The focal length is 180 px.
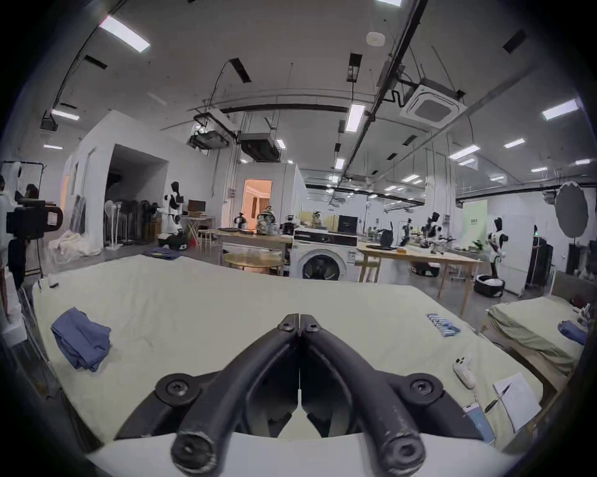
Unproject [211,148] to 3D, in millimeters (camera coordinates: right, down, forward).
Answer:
(-3318, -3432, 5675)

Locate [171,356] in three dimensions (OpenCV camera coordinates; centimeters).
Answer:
(-33.3, 30.9, 31.6)

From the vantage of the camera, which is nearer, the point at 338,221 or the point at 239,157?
the point at 239,157

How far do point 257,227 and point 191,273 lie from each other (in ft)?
3.551

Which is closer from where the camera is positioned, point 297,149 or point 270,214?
point 270,214

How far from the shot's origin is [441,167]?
16.238 ft

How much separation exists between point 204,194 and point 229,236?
5.241 metres

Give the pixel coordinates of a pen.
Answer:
[492,404]

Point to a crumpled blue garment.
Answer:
[83, 338]

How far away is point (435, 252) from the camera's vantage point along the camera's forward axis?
5.797 feet

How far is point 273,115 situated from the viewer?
6.138 m

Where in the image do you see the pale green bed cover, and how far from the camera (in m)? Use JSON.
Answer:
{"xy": [226, 306], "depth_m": 0.652}

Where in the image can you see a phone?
[477, 422]

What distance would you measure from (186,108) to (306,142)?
19.316 ft

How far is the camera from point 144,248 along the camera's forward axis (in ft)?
10.358

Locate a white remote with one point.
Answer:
[463,370]

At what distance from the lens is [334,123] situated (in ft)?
20.644

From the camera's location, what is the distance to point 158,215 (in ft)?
13.330

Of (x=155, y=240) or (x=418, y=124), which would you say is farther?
(x=418, y=124)

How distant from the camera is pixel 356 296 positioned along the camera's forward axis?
0.903m

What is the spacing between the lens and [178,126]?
5181mm

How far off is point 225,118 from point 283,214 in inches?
155.18
